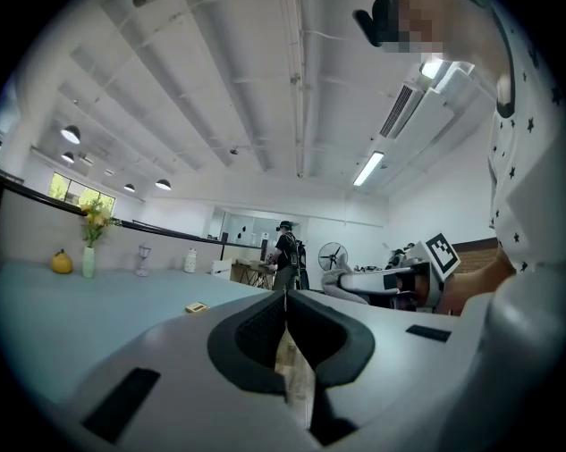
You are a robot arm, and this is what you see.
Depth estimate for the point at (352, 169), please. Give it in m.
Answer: 3.30 m.
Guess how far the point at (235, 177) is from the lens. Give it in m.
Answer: 4.53 m.
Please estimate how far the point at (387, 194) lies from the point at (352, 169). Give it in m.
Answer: 1.56 m.
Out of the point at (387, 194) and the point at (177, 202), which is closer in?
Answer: The point at (387, 194).
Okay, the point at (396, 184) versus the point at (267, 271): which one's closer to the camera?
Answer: The point at (267, 271).
